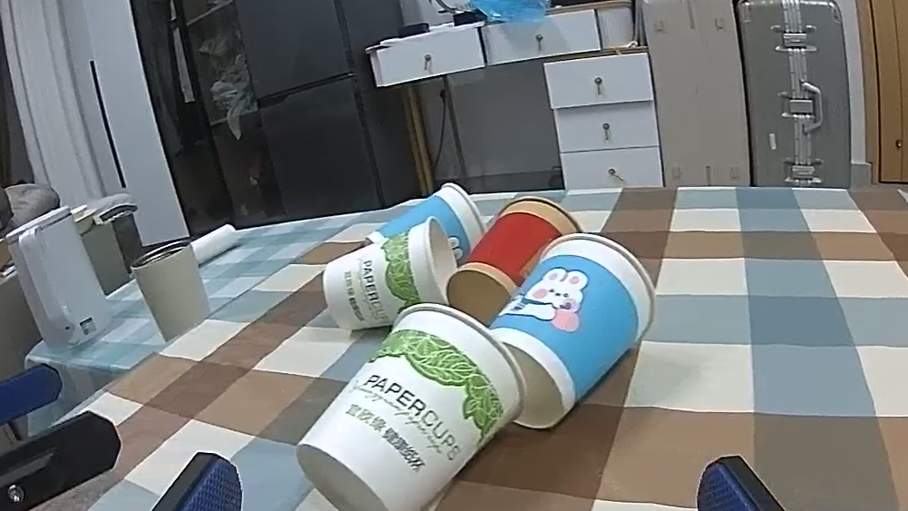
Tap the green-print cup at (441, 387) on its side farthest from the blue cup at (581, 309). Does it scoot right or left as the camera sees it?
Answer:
Right
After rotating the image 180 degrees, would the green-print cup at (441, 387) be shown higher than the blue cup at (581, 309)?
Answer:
Yes
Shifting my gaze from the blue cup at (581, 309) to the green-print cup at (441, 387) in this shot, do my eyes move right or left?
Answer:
Left
